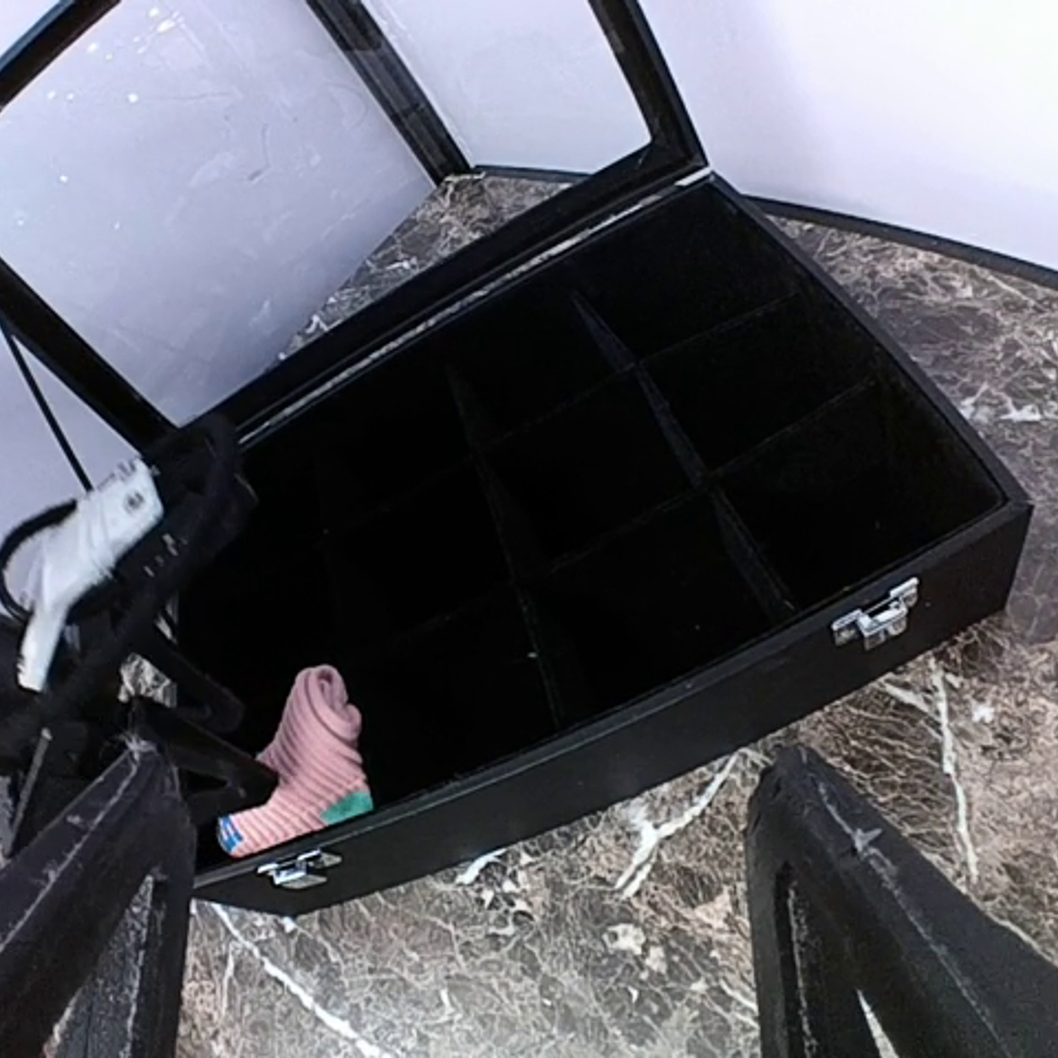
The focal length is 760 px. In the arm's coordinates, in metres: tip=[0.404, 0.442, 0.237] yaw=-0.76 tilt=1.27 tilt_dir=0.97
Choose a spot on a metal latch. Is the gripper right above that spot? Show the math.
Metal latch: pixel (876, 622)
Where the gripper would land: (742, 930)
Offset right in the picture ≈ 0.063 m
Offset up in the picture ≈ 0.075 m
Picture right, in the arm's axes = (cos(yaw), sin(yaw)) = (cos(-0.76), sin(-0.76)) = (0.725, -0.689)
Picture up, in the arm's axes = (-sin(yaw), cos(yaw)) = (0.689, 0.725)
Move = offset right · picture right + offset up · picture up = 0.063 · (0.725, -0.689) + 0.075 · (0.689, 0.725) = (0.097, 0.011) m
Target = tip + move = (0.404, 0.442) + (0.097, 0.011) = (0.501, 0.453) m
Length of the move = √(0.097² + 0.011²) = 0.098 m
Lined up (within 0.02 m)? 0.098 ≥ 0.02, so no
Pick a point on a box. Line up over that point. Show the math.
Box: pixel (616, 497)
Where the gripper would land: (742, 930)
Offset right in the picture ≈ -0.029 m
Offset up in the picture ≈ 0.202 m
Picture right, in the arm's axes = (cos(yaw), sin(yaw)) = (cos(-0.76), sin(-0.76)) = (0.725, -0.689)
Picture up, in the arm's axes = (-sin(yaw), cos(yaw)) = (0.689, 0.725)
Move = offset right · picture right + offset up · picture up = -0.029 · (0.725, -0.689) + 0.202 · (0.689, 0.725) = (0.118, 0.166) m
Target = tip + move = (0.404, 0.442) + (0.118, 0.166) = (0.522, 0.608) m
Length of the move = √(0.118² + 0.166²) = 0.204 m
Lined up before the move (within 0.02 m)? 0.204 ≥ 0.02, so no
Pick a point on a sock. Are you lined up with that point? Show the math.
Sock: pixel (322, 787)
Where the gripper would land: (742, 930)
Offset right in the picture ≈ -0.149 m
Offset up in the picture ≈ 0.062 m
Picture right, in the arm's axes = (cos(yaw), sin(yaw)) = (cos(-0.76), sin(-0.76)) = (0.725, -0.689)
Picture up, in the arm's axes = (-sin(yaw), cos(yaw)) = (0.689, 0.725)
Move = offset right · picture right + offset up · picture up = -0.149 · (0.725, -0.689) + 0.062 · (0.689, 0.725) = (-0.065, 0.148) m
Target = tip + move = (0.404, 0.442) + (-0.065, 0.148) = (0.339, 0.590) m
Length of the move = √((-0.065)² + 0.148²) = 0.162 m
Lined up (within 0.02 m)? 0.162 ≥ 0.02, so no
